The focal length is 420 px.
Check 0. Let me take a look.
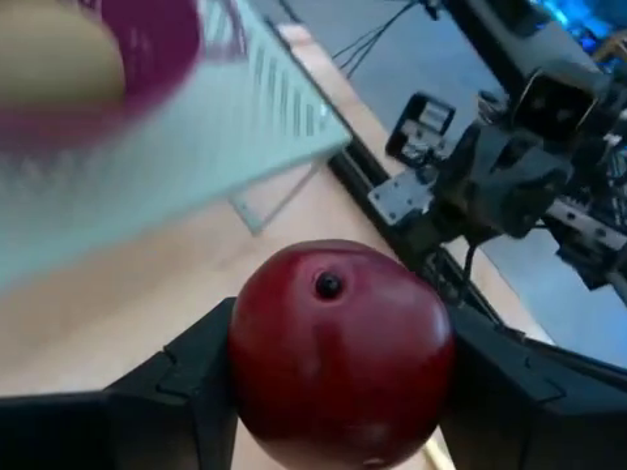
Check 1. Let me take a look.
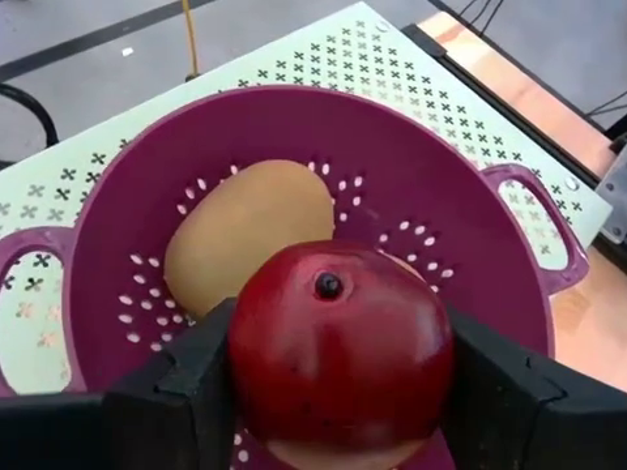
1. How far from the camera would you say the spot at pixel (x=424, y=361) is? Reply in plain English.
Its depth is about 0.077 metres.
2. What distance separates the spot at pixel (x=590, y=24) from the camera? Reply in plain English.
Approximately 2.505 metres.
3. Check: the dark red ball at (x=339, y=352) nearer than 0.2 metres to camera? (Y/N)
Y
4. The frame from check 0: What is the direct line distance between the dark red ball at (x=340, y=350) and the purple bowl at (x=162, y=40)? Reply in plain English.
approx 0.181 metres
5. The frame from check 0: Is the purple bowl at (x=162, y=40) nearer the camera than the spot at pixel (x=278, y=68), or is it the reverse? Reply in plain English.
The purple bowl at (x=162, y=40).
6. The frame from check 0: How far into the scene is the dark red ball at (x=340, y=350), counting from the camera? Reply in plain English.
Close to 0.073 metres.
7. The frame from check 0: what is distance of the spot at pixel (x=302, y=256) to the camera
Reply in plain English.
Roughly 0.084 metres from the viewpoint.
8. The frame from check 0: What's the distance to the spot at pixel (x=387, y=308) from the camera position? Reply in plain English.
It's roughly 0.076 metres from the lens.
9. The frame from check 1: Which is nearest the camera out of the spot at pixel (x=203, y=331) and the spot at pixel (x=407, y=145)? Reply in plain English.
Going with the spot at pixel (x=203, y=331).
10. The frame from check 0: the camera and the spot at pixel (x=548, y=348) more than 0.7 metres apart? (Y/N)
N
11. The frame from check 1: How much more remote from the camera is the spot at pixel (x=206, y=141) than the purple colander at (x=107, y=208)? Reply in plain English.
Something like 0.030 metres.
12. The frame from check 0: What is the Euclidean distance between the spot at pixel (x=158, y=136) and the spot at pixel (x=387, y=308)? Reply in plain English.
That's roughly 0.194 metres.
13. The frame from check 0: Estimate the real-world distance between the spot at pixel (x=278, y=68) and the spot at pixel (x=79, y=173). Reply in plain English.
Straight line: 0.188 metres.
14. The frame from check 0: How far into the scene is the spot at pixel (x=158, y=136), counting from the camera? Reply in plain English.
0.230 metres.
